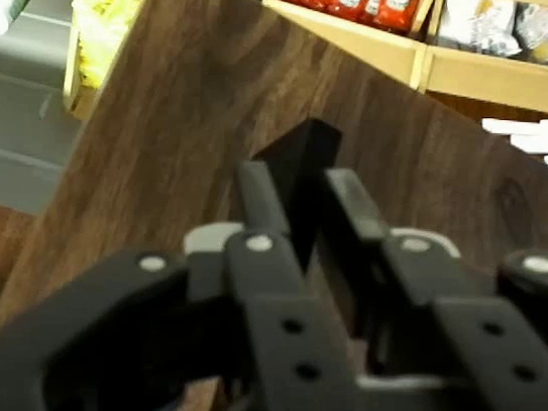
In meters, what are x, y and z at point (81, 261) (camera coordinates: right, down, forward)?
(-0.052, 0.015, 0.197)

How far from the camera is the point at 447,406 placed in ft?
0.324

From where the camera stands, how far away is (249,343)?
0.323 feet

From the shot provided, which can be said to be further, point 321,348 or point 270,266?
point 270,266

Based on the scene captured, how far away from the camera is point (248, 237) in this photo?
0.134 m

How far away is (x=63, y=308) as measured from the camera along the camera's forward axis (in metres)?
0.107

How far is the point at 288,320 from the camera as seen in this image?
0.102 m

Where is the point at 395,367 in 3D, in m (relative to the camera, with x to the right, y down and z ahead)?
(0.019, 0.026, 0.127)

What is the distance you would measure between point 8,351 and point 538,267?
0.276 ft

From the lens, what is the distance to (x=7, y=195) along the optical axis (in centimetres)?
84.5

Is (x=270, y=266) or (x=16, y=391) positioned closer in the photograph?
(x=16, y=391)

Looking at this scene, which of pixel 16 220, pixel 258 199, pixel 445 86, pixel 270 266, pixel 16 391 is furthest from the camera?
pixel 445 86

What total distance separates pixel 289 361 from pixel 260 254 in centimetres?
3.5

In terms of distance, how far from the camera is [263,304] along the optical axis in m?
0.105

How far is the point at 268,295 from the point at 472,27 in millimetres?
748

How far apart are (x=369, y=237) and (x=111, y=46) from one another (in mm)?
649

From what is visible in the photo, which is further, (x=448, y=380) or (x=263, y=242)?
(x=263, y=242)

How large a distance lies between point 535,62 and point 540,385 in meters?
0.745

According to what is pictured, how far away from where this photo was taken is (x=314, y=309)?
10.5cm

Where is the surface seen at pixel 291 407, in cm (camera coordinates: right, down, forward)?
(0.2, 2.2, 8.5)

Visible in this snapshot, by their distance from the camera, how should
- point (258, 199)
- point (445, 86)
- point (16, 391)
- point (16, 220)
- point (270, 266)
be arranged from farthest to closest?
1. point (445, 86)
2. point (16, 220)
3. point (258, 199)
4. point (270, 266)
5. point (16, 391)

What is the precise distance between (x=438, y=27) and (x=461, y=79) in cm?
10.7

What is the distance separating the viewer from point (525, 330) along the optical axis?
105 millimetres
